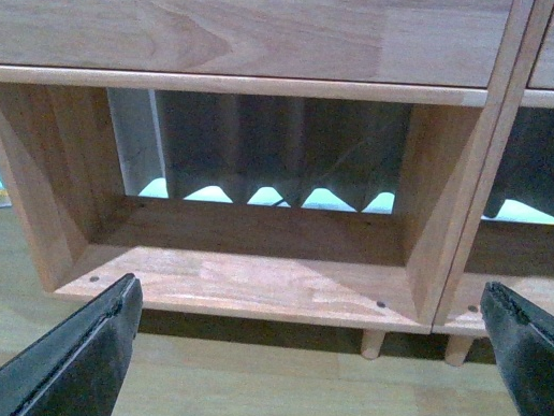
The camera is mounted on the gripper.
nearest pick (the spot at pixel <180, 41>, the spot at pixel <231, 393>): spot at pixel <180, 41>
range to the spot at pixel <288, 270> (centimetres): 70.0
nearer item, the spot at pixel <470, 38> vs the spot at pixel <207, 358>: spot at pixel <470, 38>
